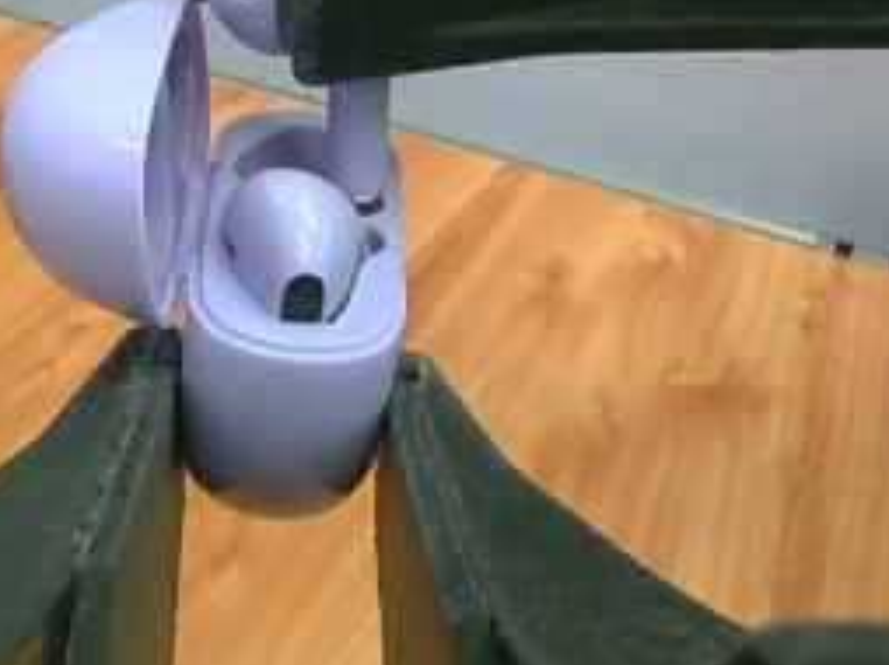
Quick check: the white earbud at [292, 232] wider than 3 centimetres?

no

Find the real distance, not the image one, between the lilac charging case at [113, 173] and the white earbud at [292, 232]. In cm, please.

1.7 centimetres

